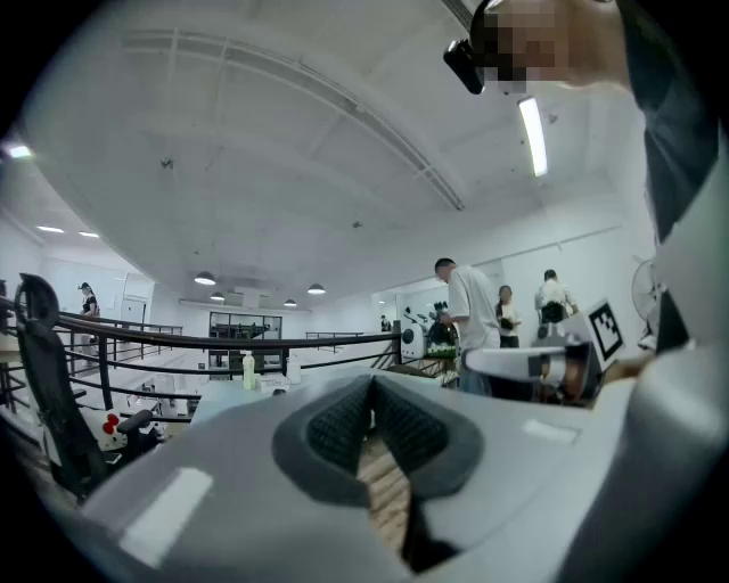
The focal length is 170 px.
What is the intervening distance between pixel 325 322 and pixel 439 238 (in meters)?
5.068

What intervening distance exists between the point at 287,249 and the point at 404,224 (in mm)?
3571

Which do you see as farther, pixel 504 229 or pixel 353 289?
pixel 353 289

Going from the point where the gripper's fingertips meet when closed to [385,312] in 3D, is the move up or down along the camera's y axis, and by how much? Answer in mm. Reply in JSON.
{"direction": "down", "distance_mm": 746}

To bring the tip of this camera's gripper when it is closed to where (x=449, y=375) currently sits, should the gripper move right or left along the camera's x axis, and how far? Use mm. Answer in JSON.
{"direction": "right", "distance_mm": 1460}

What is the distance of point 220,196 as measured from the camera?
2570mm

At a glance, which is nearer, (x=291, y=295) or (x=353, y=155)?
(x=353, y=155)

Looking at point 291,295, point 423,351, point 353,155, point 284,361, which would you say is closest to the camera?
point 284,361

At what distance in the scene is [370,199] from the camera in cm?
335.5

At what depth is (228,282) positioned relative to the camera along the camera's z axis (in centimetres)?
568.4

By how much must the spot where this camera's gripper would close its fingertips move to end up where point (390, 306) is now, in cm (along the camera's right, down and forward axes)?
(75.5, 55.1, 617.4)

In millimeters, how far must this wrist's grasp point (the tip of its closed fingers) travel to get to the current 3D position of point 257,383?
1167

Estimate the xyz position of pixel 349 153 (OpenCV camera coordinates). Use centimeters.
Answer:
(-32.2, -217.5, 226.9)

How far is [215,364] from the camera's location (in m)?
5.586

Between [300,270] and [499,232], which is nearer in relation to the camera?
[499,232]

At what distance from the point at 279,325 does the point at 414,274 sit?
5.507 m

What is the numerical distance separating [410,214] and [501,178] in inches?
83.44

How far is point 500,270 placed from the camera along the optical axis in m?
2.765

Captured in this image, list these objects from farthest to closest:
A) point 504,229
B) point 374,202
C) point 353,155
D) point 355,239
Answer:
point 355,239 → point 374,202 → point 504,229 → point 353,155

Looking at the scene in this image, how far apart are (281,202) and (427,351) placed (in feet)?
12.504

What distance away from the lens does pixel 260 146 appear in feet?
6.153

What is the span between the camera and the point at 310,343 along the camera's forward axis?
1.405 m

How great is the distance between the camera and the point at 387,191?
3.162 metres

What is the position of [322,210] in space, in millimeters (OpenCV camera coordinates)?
(-1041, -1804, 3551)

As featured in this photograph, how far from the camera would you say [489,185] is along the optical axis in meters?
2.608

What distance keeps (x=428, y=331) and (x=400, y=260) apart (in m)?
2.760

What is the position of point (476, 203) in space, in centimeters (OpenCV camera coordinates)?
(223.1, -182.6, 300.6)
